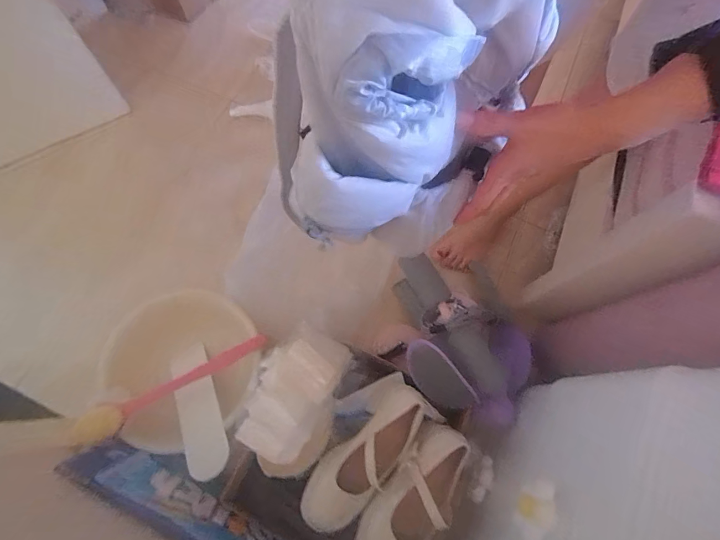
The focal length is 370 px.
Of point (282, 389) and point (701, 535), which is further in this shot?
point (282, 389)

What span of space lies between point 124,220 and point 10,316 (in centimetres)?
28.5

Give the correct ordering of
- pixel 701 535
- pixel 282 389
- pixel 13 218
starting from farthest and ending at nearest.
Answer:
pixel 13 218
pixel 282 389
pixel 701 535

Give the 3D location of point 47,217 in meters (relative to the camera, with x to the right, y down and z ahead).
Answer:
(-0.709, -0.120, 0.839)

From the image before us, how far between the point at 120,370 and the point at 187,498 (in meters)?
0.321

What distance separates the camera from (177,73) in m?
1.010

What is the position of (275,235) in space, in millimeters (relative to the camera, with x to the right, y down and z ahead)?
(-183, -75, 800)

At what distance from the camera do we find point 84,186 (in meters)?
0.873

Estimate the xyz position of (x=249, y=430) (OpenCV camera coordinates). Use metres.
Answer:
(-0.153, 0.223, 0.513)

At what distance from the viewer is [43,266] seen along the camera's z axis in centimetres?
79.7

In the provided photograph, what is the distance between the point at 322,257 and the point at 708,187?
59.6 centimetres

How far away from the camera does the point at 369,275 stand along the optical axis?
0.793 metres

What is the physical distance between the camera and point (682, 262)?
0.440 metres

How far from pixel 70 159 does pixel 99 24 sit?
391mm

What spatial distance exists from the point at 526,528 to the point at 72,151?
1.148 m

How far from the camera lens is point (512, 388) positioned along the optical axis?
0.651 metres

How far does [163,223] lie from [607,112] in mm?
870

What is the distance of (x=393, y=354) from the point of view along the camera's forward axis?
708 millimetres

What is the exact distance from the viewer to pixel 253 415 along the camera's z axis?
519 millimetres

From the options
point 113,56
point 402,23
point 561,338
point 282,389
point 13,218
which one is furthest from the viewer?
point 113,56

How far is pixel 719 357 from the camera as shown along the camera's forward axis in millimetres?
356

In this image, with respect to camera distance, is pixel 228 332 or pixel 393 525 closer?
pixel 393 525

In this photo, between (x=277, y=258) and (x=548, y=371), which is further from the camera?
(x=277, y=258)
